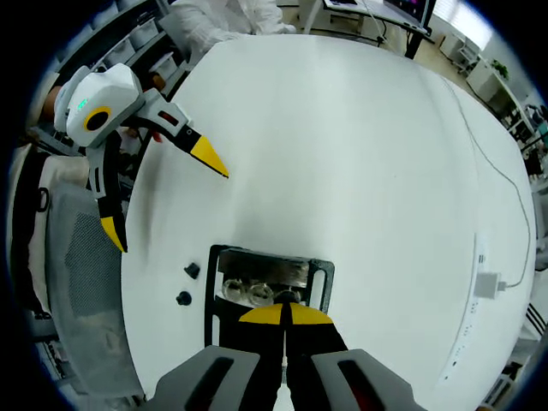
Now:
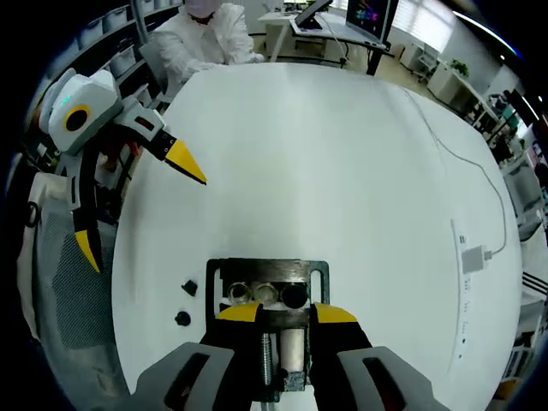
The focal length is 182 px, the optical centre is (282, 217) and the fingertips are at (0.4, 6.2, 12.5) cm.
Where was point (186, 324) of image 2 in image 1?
[187, 303]
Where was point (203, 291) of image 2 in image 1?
[205, 274]
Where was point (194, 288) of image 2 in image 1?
[196, 271]
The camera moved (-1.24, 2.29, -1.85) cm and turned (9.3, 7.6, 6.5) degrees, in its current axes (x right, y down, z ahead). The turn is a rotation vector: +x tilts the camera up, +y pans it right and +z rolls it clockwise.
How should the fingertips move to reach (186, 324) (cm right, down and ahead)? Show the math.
In image 1: (187, 303)
Lens distortion: large, but it has little effect on this depth
Corrected for the turn = (187, 303) rotated by (-9.3, -7.6, -6.5) degrees = (156, 367)
Disparity in y = 367 - 324 = 43 px
Pixels from centre = 367 - 217 = 150 px
Depth = (focal length * move down - pixels from centre * move ahead) / disparity = (182 * 2.29 - 150 * (-1.85)) / 43 = (416.78 - (-277.5)) / 43 = 694.28 / 43 = 16.1 cm
Right of the camera ~ -11.0 cm
Down from the camera ~ 12.2 cm
Offset = (right, down, depth) - fingertips = (-11.0, 12.2, 16.1) - (0.4, 6.2, 12.5) = (-11.4, 6.0, 3.6) cm
Between the fingers? no
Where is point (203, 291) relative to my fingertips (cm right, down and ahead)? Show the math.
In image 1: (205, 274)
Lens distortion: large, but it has little effect on this depth
Corrected for the turn = (205, 274) rotated by (-9.3, -7.6, -6.5) degrees = (177, 325)
Disparity in y = 325 - 291 = 34 px
Pixels from centre = 325 - 217 = 108 px
Depth = (focal length * move down - pixels from centre * move ahead) / disparity = (182 * 2.29 - 108 * (-1.85)) / 34 = (416.78 - (-199.8)) / 34 = 616.58 / 34 = 18.1 cm
Right of the camera ~ -9.0 cm
Down from the camera ~ 8.4 cm
Offset = (right, down, depth) - fingertips = (-9.0, 8.4, 18.1) - (0.4, 6.2, 12.5) = (-9.4, 2.2, 5.6) cm
Between the fingers? no
